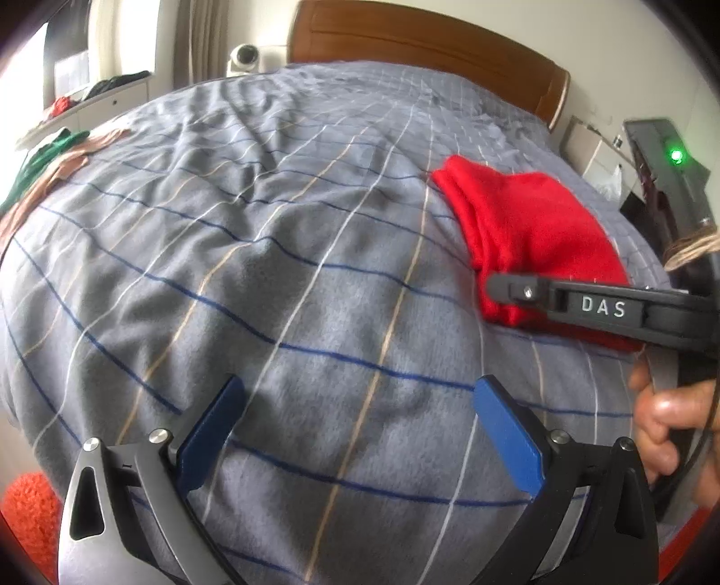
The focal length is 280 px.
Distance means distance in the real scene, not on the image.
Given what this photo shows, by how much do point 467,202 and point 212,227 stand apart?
21.0 centimetres

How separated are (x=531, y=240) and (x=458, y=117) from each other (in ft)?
2.765

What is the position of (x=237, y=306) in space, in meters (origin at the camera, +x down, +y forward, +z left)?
(0.004, 0.126, 0.058)

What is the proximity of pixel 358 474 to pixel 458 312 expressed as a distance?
3.85 inches

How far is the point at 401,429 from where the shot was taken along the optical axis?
0.105m

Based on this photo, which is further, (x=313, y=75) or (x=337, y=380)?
(x=313, y=75)

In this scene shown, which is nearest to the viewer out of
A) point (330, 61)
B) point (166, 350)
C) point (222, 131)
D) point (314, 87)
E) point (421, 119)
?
point (166, 350)

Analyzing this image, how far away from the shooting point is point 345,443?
0.099m

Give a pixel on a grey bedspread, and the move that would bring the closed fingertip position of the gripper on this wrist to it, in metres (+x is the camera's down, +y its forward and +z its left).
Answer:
(270, 279), offset (-0.044, 0.010, 0.045)

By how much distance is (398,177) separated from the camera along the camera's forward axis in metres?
0.255

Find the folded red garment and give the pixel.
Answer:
(531, 234)

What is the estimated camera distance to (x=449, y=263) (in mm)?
174

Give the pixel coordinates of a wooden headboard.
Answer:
(423,50)

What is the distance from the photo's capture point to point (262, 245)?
0.150 m

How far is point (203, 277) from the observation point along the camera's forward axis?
5.16 inches

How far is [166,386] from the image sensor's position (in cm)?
9.5

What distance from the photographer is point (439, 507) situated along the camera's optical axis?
8.7cm

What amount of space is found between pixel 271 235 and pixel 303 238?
0.020 metres

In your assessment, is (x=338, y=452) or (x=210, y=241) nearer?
(x=338, y=452)

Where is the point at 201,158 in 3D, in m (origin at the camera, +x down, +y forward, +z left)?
(-0.139, 0.219, 0.156)
